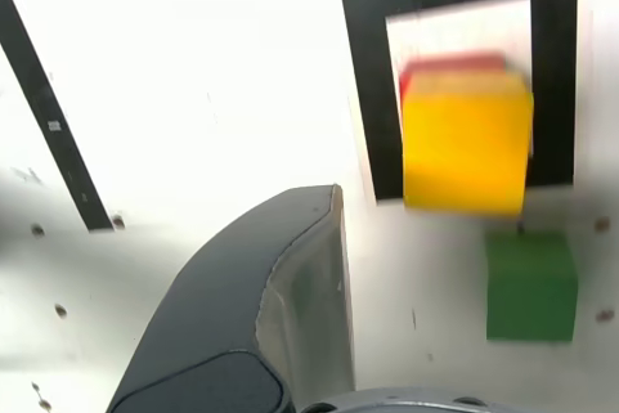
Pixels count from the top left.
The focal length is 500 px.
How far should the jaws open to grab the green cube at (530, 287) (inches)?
1.6 inches wide.

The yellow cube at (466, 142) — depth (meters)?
About 0.163 meters from the camera.

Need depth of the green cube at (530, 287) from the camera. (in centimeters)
Around 22.9 centimeters.

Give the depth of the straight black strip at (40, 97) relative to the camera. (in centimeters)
Looks like 28.1 centimeters.

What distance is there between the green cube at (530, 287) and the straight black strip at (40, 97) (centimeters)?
roughly 28.0 centimeters

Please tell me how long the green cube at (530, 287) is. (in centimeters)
I'd put the green cube at (530, 287) at 5.7 centimeters.

